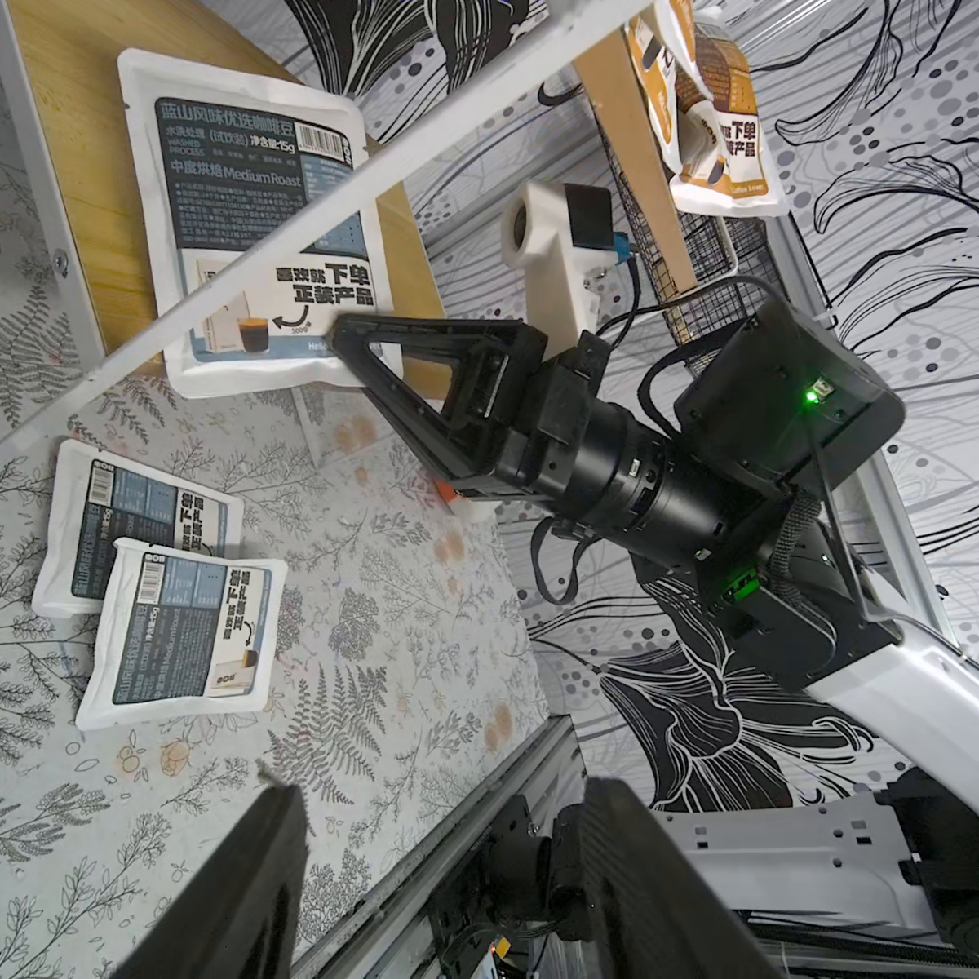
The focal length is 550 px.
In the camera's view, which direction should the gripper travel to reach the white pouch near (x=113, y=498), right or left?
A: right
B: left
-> B
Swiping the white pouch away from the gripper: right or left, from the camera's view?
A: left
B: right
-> A
